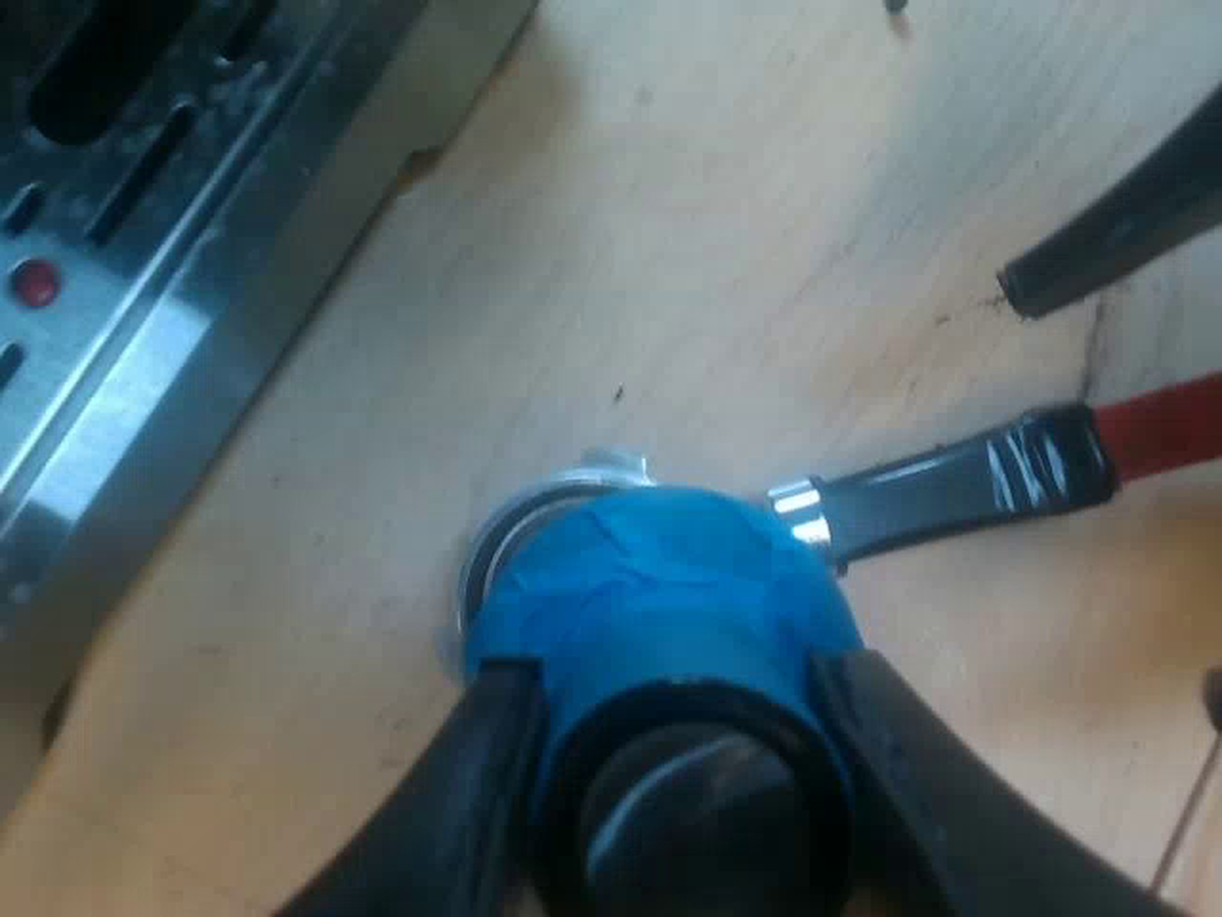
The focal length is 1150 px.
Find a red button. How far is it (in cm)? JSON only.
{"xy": [35, 281], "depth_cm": 23.7}
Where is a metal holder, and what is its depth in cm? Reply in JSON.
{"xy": [501, 533], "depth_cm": 28.7}
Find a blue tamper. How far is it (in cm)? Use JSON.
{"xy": [650, 591], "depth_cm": 11.9}
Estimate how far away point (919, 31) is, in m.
0.332
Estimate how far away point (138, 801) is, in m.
0.269
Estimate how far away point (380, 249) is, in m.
0.303
